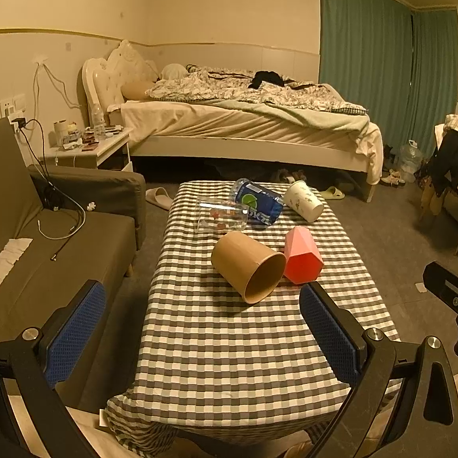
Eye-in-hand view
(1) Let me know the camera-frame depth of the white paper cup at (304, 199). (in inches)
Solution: 20.1
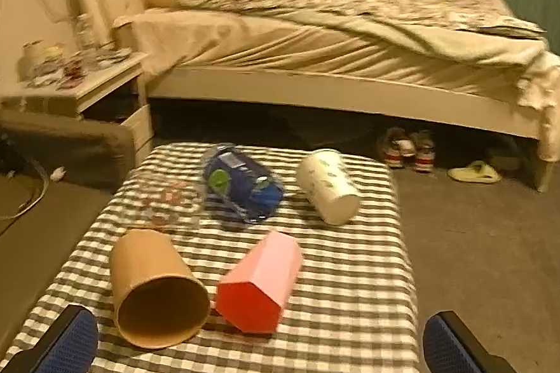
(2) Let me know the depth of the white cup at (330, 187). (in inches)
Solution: 18.7
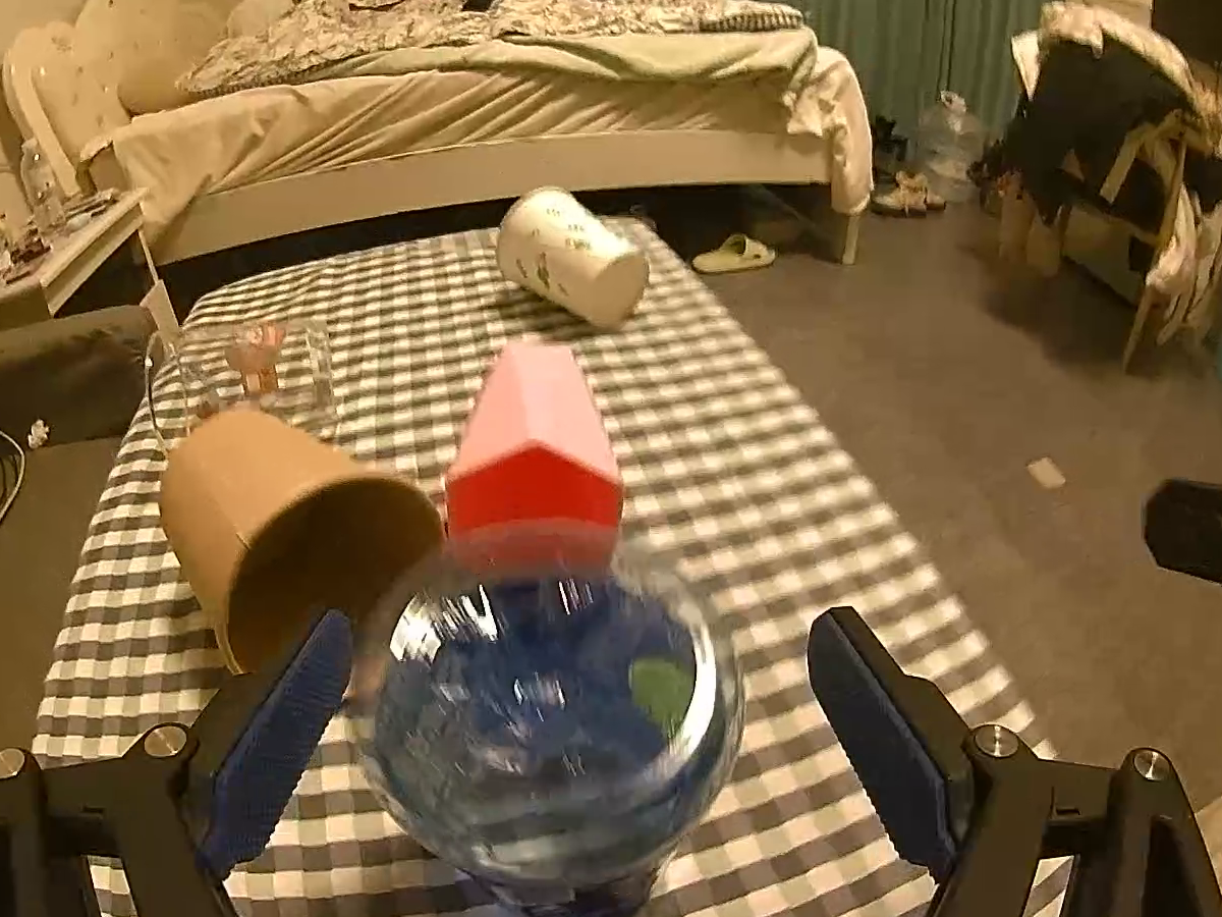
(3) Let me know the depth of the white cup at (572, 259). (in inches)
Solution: 14.2
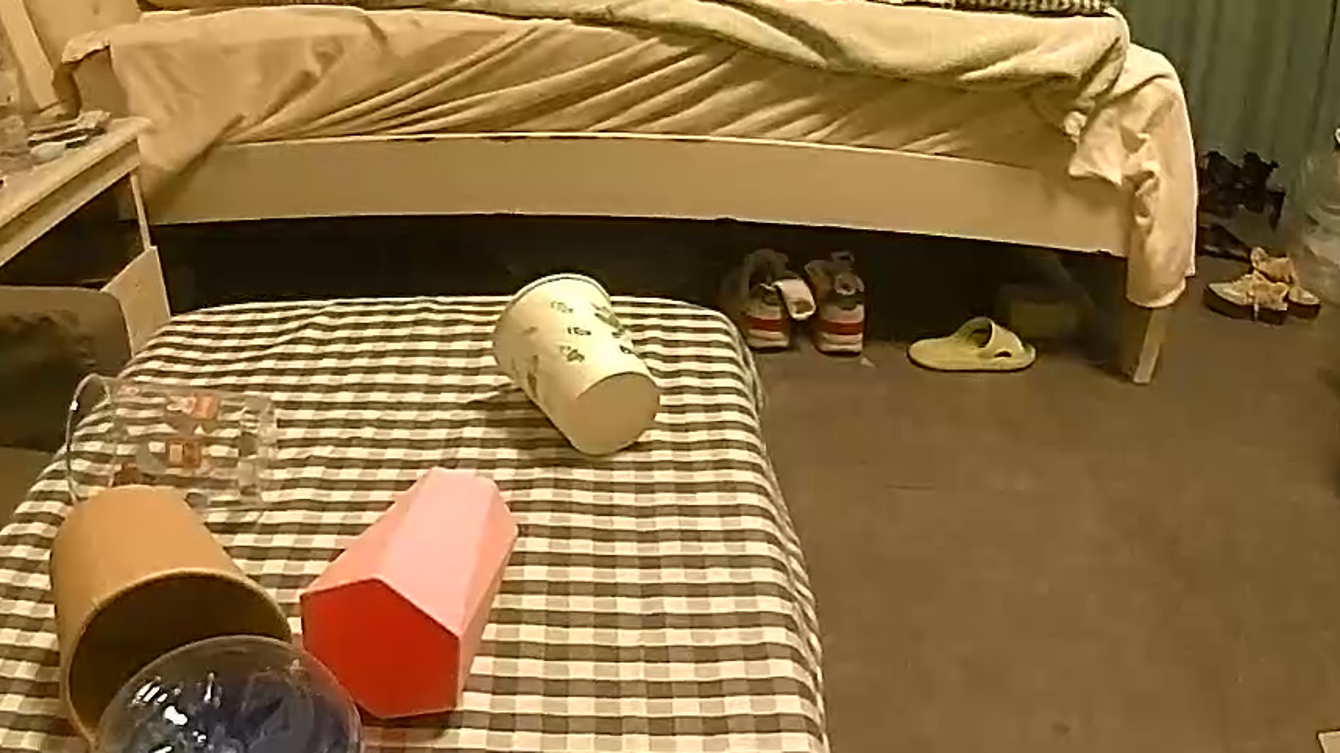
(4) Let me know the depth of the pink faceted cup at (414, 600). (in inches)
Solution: 12.9
